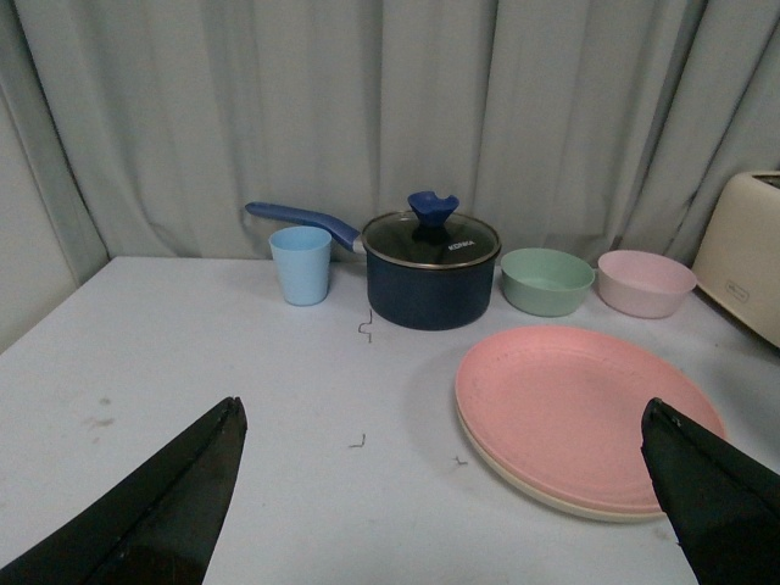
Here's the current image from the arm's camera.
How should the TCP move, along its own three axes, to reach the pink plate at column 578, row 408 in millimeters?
Right by 169 millimetres, down by 248 millimetres, forward by 266 millimetres

